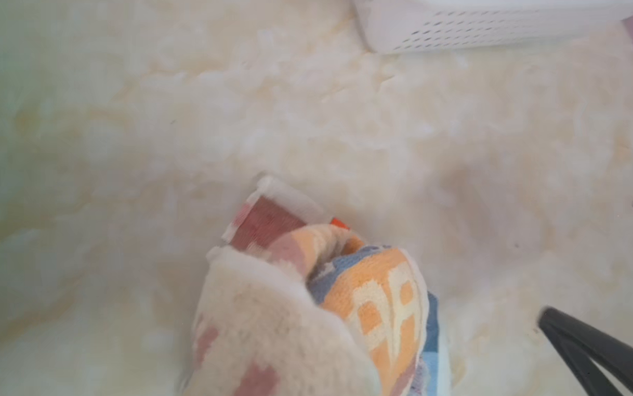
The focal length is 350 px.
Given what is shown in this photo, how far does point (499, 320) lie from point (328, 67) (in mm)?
241

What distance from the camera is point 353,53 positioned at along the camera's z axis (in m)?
0.302

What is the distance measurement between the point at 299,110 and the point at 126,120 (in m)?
0.118

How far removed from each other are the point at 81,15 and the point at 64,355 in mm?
206

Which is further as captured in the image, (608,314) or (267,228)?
(608,314)

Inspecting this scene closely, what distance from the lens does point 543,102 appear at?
34.7cm

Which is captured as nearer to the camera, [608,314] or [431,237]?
[431,237]

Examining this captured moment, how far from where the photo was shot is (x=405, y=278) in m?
0.169

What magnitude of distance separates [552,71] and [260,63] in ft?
1.035

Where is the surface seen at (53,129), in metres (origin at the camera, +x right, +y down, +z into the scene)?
(-0.162, -0.040, 0.233)

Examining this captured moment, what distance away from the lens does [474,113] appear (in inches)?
12.60

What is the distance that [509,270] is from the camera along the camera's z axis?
11.33 inches

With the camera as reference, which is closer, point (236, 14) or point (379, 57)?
point (236, 14)

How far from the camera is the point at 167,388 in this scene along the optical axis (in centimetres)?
21.2

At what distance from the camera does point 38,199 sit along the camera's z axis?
222 mm

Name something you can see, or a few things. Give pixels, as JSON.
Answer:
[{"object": "towel", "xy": [306, 373]}]

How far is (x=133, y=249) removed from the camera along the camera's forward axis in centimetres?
22.6

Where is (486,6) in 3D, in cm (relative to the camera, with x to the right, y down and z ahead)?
(10.7, -11.2, 21.0)
